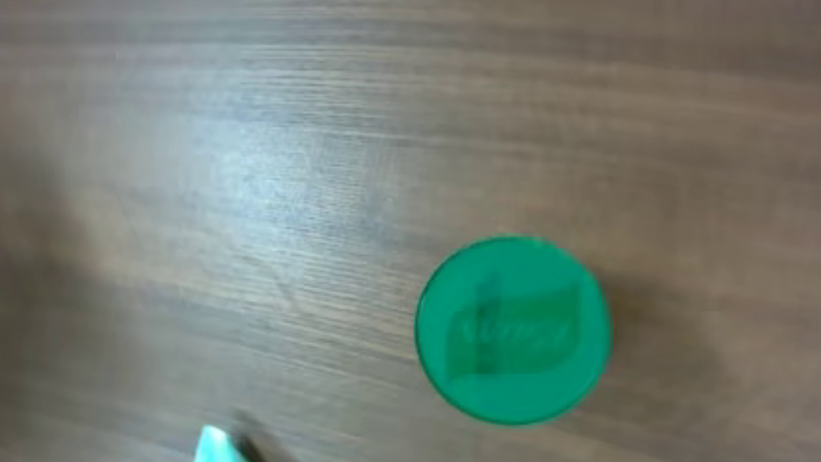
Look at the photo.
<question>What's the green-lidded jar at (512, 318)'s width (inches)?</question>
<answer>2.5 inches.</answer>
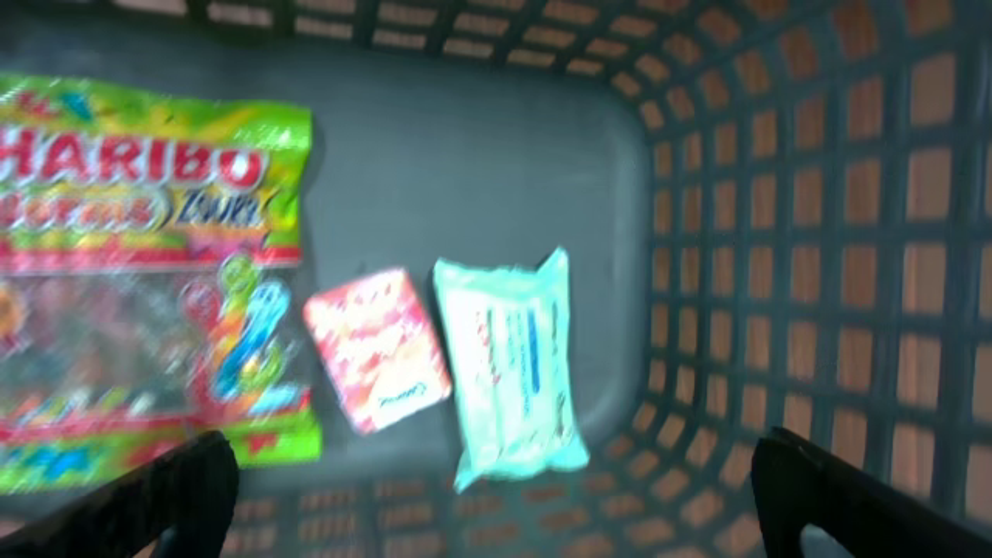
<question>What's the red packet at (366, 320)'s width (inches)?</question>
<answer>2.2 inches.</answer>
